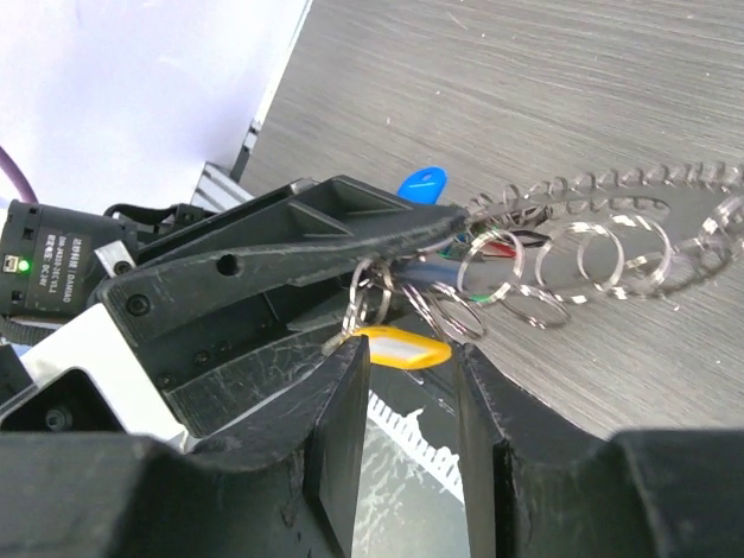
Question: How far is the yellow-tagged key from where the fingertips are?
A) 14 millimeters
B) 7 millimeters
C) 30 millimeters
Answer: C

